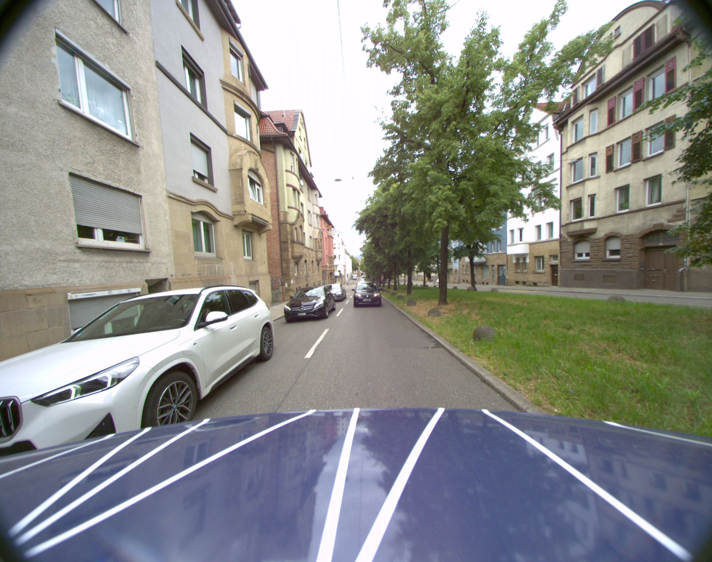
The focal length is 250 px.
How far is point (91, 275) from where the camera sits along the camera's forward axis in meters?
6.11

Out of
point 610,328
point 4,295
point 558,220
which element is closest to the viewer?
point 4,295

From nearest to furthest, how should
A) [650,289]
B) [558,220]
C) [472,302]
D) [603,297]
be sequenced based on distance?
[472,302], [603,297], [650,289], [558,220]

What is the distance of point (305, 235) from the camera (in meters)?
29.6

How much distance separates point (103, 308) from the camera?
251 inches

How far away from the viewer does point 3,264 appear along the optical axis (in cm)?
465

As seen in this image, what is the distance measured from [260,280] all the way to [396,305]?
28.5 feet

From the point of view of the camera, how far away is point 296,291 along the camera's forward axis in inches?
946

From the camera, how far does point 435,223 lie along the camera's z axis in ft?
23.0

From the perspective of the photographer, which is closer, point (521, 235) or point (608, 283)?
point (608, 283)

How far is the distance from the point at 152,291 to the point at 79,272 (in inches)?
103

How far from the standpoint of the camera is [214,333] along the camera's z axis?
324cm

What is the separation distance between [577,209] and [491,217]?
21.1m

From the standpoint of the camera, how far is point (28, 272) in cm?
498

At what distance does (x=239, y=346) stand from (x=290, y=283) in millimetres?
18806

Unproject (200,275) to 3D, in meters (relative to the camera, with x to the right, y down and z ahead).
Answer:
(-6.43, -0.33, 10.26)

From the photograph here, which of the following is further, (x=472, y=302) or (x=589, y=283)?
(x=589, y=283)

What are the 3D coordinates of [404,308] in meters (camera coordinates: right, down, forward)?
(2.59, 1.35, 13.82)

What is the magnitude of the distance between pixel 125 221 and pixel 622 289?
27677 millimetres

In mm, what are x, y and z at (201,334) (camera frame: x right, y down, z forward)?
(-1988, 645, 3190)

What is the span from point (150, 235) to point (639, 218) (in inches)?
1052

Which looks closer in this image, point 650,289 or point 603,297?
point 603,297

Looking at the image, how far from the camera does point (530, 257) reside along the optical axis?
27.5 m
